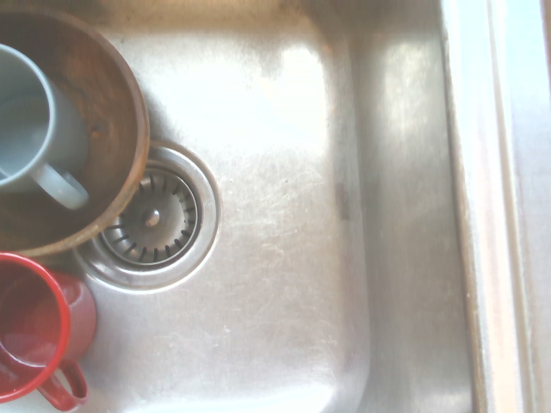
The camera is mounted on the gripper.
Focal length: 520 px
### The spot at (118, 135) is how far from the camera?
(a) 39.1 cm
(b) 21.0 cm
(a)

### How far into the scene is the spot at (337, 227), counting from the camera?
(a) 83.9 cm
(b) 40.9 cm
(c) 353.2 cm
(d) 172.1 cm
(b)

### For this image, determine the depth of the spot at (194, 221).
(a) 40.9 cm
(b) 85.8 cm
(a)

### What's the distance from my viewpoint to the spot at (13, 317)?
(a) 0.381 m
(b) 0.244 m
(a)

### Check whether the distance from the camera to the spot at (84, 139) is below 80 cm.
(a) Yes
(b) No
(a)

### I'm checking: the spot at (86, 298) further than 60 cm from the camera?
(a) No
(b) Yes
(a)

